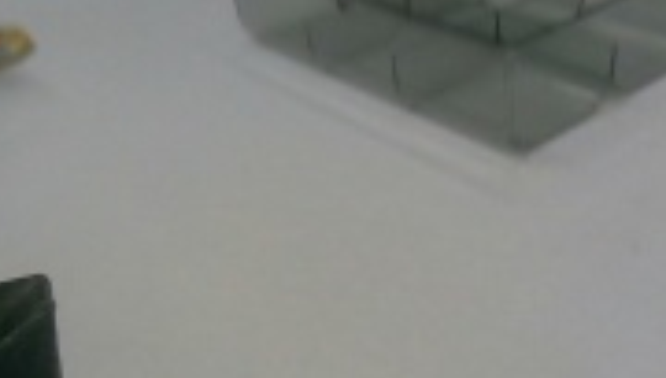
Query: Need to know if the spot at <405, 346> is further from the camera than the spot at <246, 187>. (yes/no)
Result: No
Query: is the spot at <660, 220> behind the spot at <227, 153> depth-wise
(yes/no)
Result: No
Query: Depth reading at the spot at <394, 161>? Round it.
Result: 12 in
Query: Can you tell how far the spot at <442, 135> is from the camera? Round it.
Result: 12 in
Query: what depth is the spot at <209, 183> at
Round it.
Result: 12 in
Query: Checking: how far is the spot at <246, 187> from the spot at <405, 346>? Round it.
Result: 4 in
